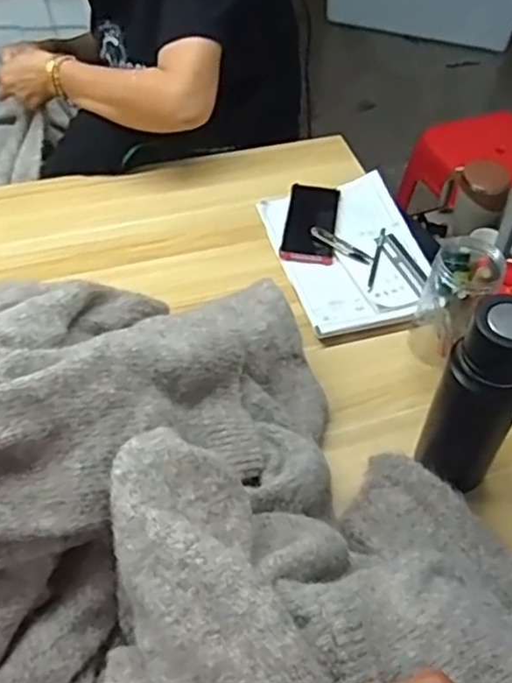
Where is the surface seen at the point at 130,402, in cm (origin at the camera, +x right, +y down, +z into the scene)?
(-11.3, 5.7, 60.1)

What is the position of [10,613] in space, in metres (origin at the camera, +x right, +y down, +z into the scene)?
(-0.195, 0.217, 0.517)

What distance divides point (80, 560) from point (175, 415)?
15.8 cm

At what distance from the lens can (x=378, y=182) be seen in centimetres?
102.7

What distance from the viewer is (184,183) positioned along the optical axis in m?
1.058

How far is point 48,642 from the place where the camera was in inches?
20.63

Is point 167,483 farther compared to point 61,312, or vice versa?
point 61,312

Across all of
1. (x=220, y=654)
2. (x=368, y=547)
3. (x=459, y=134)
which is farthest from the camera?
(x=459, y=134)

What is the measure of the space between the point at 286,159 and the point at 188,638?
0.812m

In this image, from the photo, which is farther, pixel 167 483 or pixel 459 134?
pixel 459 134

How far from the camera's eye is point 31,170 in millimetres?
1097

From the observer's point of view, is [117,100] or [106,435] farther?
[117,100]

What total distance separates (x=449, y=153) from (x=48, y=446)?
132.2cm

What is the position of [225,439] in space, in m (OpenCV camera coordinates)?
(-0.030, 0.098, 0.646)

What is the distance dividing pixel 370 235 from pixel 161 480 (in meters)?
0.585

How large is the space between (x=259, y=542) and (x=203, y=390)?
6.76 inches

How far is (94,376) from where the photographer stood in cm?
58.3

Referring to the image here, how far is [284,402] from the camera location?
2.397ft

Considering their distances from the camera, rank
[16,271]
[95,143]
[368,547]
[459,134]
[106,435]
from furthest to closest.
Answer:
[459,134] → [95,143] → [16,271] → [368,547] → [106,435]

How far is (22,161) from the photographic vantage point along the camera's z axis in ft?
3.635

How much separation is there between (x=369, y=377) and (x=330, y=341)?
7.1 centimetres

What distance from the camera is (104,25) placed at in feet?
3.863

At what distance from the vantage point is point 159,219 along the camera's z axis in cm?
102.4
